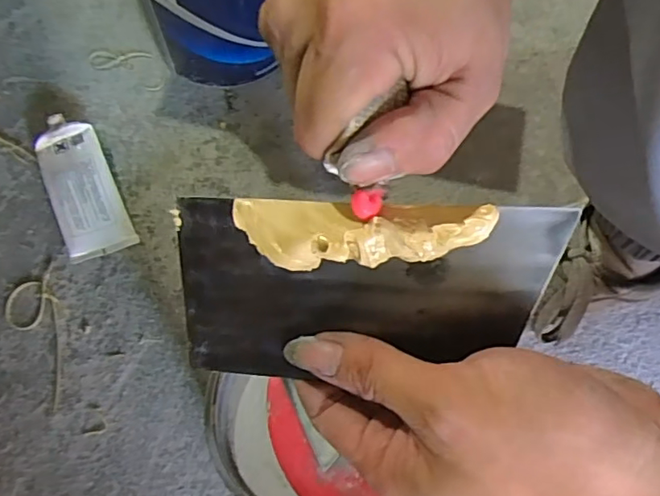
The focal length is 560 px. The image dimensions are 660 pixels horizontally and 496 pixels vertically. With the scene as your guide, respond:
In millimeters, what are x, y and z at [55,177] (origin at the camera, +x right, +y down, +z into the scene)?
(-241, -62, 489)

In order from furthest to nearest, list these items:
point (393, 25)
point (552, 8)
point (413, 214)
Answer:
1. point (552, 8)
2. point (413, 214)
3. point (393, 25)

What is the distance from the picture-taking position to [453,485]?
0.18 metres

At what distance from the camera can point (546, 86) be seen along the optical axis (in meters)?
0.56

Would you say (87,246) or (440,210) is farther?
(87,246)

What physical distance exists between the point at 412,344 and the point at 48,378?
36.0cm

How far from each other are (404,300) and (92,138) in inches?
15.67

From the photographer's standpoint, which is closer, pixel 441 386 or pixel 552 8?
pixel 441 386

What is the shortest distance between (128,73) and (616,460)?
529 mm

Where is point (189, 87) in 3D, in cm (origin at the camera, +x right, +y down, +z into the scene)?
(-13.6, -15.6, 54.2)

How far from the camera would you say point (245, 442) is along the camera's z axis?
359mm

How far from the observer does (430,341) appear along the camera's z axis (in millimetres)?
213

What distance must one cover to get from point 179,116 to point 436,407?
0.44 metres

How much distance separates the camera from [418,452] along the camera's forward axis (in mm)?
191

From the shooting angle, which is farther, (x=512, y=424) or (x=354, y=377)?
(x=354, y=377)

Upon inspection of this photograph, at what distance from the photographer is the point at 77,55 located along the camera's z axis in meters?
0.55

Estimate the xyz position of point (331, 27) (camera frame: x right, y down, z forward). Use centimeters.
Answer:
(0.0, -6.5, 16.6)

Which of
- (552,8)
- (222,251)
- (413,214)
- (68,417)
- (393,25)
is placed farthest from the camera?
(552,8)

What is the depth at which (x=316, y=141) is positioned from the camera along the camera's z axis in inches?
7.26

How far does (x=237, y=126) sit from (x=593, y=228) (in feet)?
1.06

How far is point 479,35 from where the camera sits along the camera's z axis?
0.587ft

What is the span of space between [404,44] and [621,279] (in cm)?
29.6

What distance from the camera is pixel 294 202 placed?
0.21m
